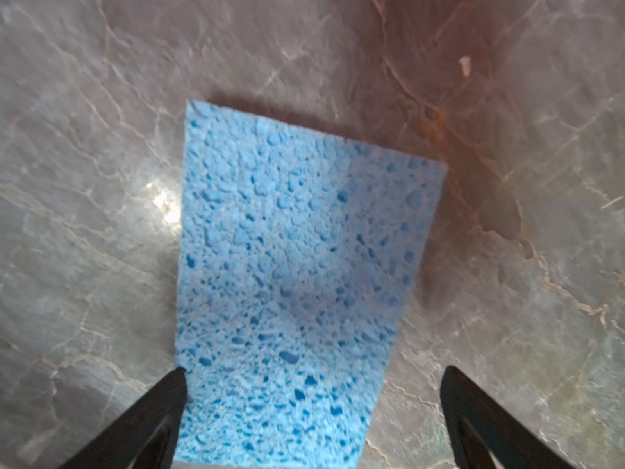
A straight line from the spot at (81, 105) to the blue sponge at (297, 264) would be 7.7cm long.
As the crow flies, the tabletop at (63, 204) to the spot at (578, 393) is 24.7cm.
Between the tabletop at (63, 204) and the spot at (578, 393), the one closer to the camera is the tabletop at (63, 204).
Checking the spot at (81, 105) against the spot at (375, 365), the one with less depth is the spot at (81, 105).
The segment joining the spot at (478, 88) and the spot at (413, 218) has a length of 4.8cm.
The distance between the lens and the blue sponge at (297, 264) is 8.5cm.
